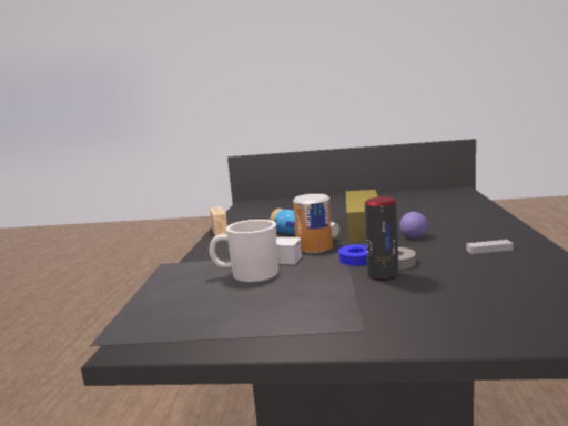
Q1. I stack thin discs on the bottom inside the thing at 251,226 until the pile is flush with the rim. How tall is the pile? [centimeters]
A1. approx. 9 cm

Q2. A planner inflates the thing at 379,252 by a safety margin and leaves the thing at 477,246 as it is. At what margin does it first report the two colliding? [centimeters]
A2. approx. 17 cm

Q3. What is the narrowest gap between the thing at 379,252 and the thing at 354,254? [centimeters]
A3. approx. 4 cm

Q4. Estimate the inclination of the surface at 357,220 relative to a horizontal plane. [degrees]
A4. approx. 90 deg

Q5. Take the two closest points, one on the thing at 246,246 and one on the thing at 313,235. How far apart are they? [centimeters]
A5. approx. 8 cm

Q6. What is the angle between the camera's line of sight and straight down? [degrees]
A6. approx. 77 deg

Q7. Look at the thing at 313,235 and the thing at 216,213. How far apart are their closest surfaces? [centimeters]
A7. approx. 21 cm

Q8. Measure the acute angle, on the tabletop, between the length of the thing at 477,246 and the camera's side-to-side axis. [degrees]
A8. approx. 3 deg

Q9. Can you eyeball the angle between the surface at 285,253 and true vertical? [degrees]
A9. approx. 0 deg

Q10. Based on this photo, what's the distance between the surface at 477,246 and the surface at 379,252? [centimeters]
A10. approx. 23 cm

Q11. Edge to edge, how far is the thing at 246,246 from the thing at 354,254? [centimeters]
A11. approx. 12 cm

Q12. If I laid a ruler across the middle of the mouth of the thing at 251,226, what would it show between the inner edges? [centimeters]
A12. approx. 8 cm

